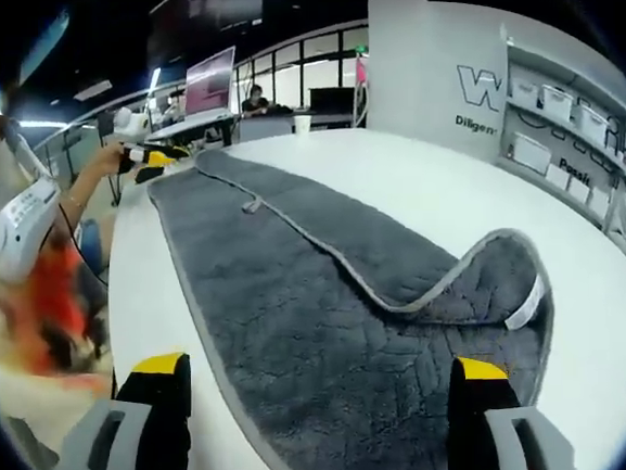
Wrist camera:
- distance camera to the spot at (458, 102) (cm): 187
- lens-to-spot at (276, 96) distance (cm): 458
- measured depth of the spot at (413, 301) (cm): 16
- depth of the spot at (254, 395) (cm): 10
- which farther the spot at (413, 295) or the spot at (392, 382): spot at (413, 295)
- the spot at (218, 199) observed depth (cm): 34
